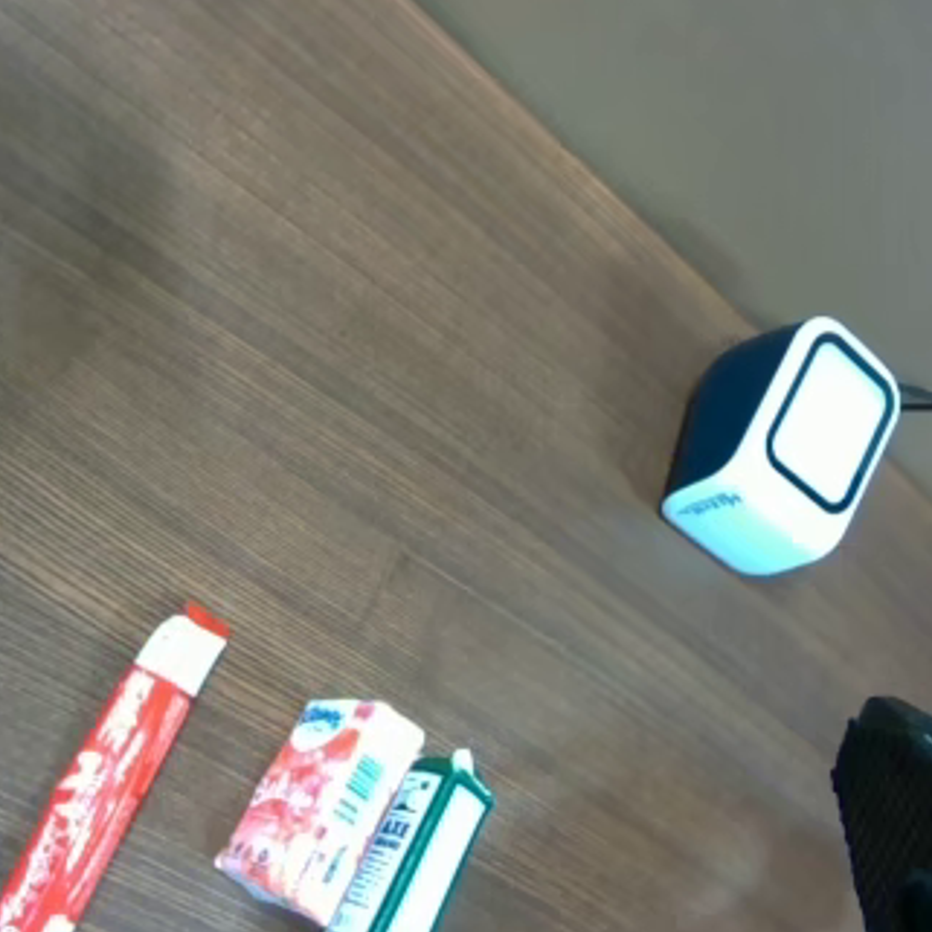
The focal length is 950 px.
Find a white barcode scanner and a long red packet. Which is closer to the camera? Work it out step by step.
White barcode scanner: at (791, 419), depth ≈ 49.1 cm
Long red packet: at (114, 767), depth ≈ 33.2 cm
Comparison: 33.2 < 49.1
Answer: long red packet
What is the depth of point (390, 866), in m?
0.355
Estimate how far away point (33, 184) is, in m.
0.382
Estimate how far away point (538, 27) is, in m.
0.517
